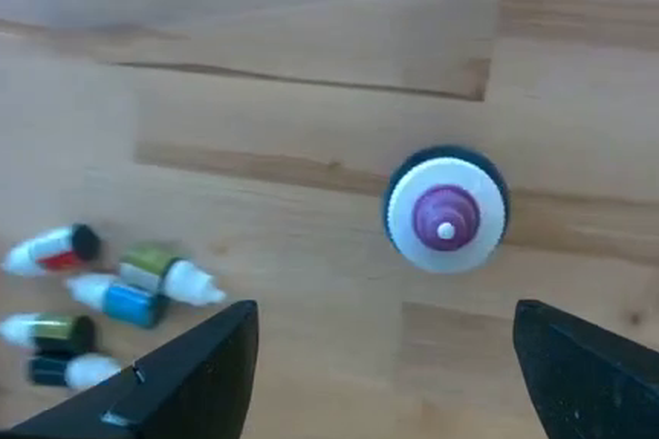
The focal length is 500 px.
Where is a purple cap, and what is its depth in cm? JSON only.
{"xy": [447, 207], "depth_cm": 11.0}
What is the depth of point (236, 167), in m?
0.225
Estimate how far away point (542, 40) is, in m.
0.193
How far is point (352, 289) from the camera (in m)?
0.224
